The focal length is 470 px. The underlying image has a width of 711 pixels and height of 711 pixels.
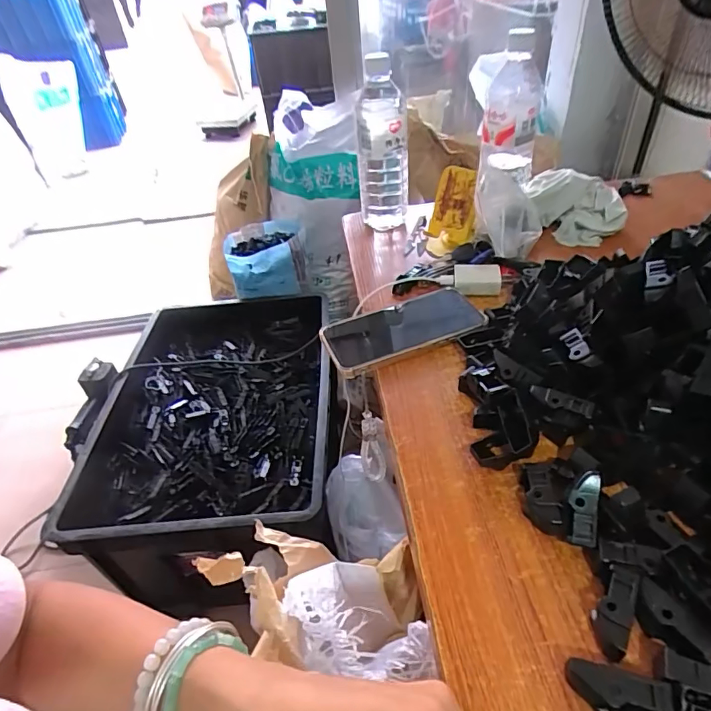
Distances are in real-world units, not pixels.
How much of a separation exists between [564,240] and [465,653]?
0.522m

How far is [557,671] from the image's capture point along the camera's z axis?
25.7cm

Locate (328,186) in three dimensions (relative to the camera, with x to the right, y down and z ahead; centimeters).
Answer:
(-6.5, -41.0, 116.2)

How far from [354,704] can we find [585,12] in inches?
62.78

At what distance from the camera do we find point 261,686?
7.95 inches

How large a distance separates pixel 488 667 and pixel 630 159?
1.517 meters

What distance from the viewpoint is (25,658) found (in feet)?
0.877

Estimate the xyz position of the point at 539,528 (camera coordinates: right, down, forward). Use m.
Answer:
(0.127, 0.119, 0.316)

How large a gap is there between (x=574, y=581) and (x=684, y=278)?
22.7cm

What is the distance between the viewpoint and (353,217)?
2.410 feet

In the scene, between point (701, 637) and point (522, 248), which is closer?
point (701, 637)

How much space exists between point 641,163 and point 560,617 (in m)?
1.468

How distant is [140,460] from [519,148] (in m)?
0.775

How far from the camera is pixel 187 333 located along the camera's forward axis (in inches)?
44.36

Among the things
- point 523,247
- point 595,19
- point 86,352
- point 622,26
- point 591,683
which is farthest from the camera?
point 86,352

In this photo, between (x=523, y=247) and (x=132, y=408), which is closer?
(x=523, y=247)

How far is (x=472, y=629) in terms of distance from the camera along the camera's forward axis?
27.8 centimetres

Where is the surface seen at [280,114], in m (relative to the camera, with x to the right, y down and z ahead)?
(-0.195, -0.632, 1.263)

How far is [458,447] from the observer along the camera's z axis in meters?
0.380

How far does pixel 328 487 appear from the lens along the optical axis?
2.752 ft

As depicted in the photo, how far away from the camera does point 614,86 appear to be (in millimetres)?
1396

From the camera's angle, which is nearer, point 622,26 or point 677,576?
point 677,576

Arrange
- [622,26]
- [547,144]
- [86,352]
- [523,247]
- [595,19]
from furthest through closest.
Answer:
[86,352] > [595,19] > [547,144] > [622,26] > [523,247]
